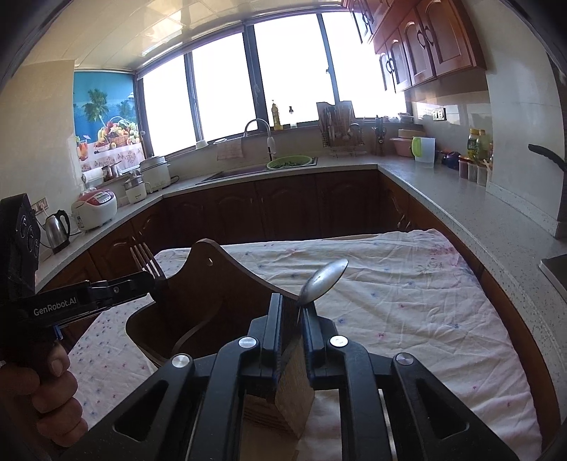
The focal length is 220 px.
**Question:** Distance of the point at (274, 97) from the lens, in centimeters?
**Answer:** 158

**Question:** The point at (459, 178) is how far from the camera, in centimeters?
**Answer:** 70

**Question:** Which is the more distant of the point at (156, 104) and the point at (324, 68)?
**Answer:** point at (156, 104)

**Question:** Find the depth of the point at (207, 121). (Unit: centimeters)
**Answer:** 176

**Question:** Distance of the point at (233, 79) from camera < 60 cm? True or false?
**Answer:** false

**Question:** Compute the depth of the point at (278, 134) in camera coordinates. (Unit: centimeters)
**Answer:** 156

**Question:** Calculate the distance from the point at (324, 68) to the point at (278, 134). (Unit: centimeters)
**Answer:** 76

